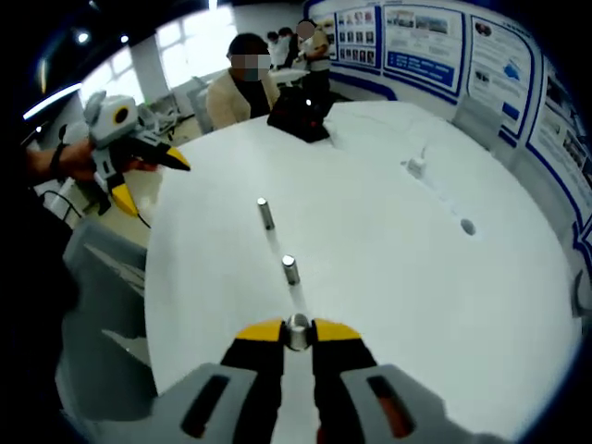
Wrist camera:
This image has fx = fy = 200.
(1) what is distance of the spot at (396, 359) to the camera
[centimeters] No need to be exact. Just the number.
Solution: 17
(2) What distance is the spot at (203, 133) from the camera at (centimeters)? No need to be exact. Just the number.
Solution: 96
(3) The spot at (253, 121) closer than 27 cm to the lens? Answer yes or no.
Solution: no
(4) Which one is less deep in the scene, the spot at (307, 274) or the spot at (139, 229)?
Solution: spot at (307, 274)
